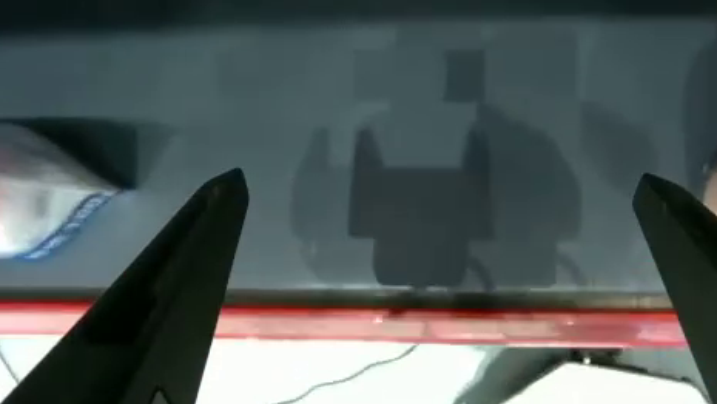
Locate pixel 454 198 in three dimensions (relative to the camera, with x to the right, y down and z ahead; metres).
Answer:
(0.044, -0.002, 0.234)

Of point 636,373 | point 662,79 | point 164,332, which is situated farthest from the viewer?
point 636,373

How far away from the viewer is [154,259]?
0.328 ft

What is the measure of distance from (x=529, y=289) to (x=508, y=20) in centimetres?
12.7

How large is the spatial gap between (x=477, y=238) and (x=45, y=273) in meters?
0.21

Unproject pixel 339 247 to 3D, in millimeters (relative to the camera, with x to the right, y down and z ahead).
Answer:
(-8, 21, 239)

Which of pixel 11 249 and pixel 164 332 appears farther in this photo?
pixel 11 249

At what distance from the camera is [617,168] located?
0.736 ft

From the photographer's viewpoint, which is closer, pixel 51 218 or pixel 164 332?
pixel 164 332

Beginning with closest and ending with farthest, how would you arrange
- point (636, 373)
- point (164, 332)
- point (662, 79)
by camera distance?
point (164, 332) < point (662, 79) < point (636, 373)

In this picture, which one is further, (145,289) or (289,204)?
(289,204)

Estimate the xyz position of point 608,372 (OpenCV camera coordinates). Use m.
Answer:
(0.424, 0.290, 0.829)

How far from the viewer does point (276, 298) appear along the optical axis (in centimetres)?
24.1

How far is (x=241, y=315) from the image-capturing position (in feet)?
0.79

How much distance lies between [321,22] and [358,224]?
101mm

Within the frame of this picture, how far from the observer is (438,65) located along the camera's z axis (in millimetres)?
242

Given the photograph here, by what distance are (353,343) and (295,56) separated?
14.0 cm

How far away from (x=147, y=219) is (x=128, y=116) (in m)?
0.05

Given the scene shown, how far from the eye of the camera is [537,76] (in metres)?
0.23

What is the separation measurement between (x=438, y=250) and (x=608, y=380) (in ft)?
2.51

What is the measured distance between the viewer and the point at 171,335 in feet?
0.30

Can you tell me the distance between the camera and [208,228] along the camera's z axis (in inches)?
4.36

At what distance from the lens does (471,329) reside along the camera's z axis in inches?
8.96
